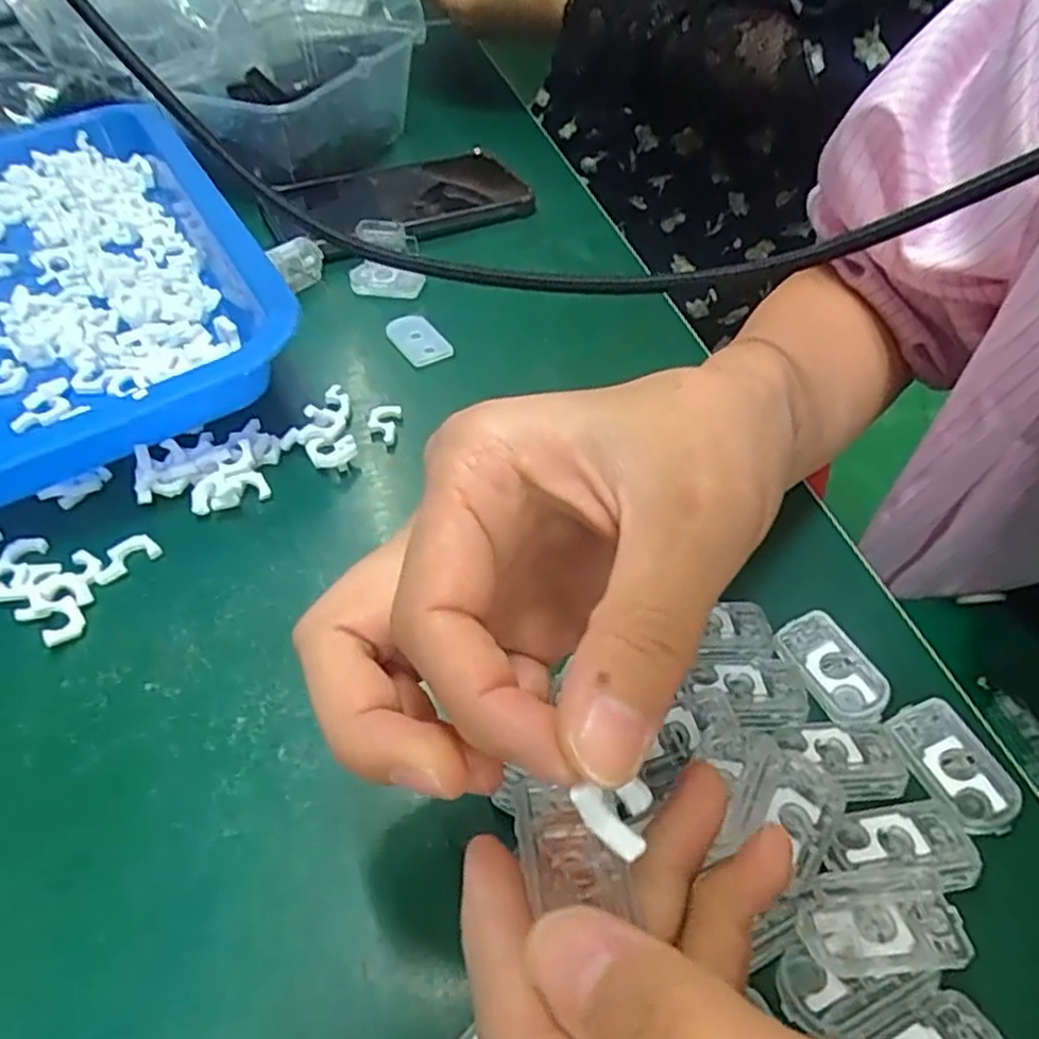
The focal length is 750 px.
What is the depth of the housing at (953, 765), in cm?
20.9
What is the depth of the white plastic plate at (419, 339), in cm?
35.4
